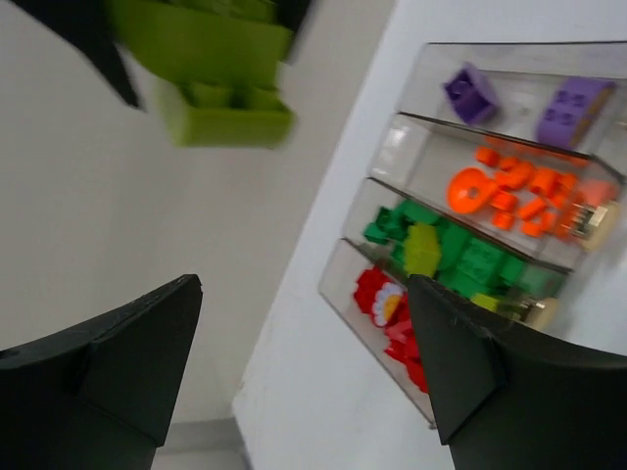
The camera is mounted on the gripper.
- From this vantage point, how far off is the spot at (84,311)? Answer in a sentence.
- The spot at (84,311) lies at roughly 54.8 cm from the camera.
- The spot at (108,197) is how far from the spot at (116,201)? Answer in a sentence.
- Measured point to point, the spot at (116,201) and the spot at (108,197) are 1.1 cm apart.
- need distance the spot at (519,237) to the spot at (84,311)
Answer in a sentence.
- The spot at (84,311) lies at a distance from the spot at (519,237) of about 56.7 cm.
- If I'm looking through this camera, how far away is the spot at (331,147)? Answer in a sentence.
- From where the picture was taken, the spot at (331,147) is about 62.2 cm away.
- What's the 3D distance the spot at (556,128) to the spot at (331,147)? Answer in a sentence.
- The spot at (556,128) and the spot at (331,147) sit about 35.4 cm from each other.
